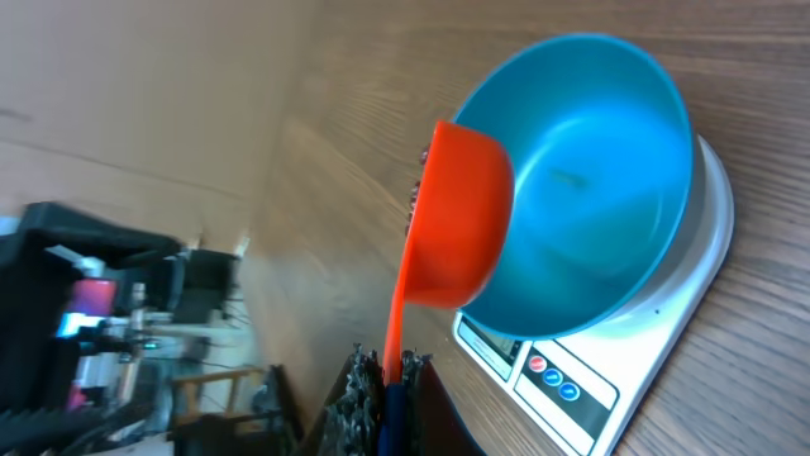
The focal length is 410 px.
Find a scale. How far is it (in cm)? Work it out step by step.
Position in the image: (575, 378)
Endpoints: (512, 398), (730, 241)
Apparent size = sqrt((730 - 512)^2 + (398 - 241)^2) = 269 px
True size: about 17.6 cm
Distance = focal length * true size / apparent size = 410 * 17.6 / 269 = 26.8 cm
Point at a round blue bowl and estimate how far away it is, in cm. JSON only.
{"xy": [577, 105], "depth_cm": 26.4}
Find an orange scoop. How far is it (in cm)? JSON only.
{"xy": [460, 223], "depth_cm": 11.7}
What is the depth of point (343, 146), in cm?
67.3
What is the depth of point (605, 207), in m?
0.26
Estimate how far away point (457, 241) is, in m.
0.12
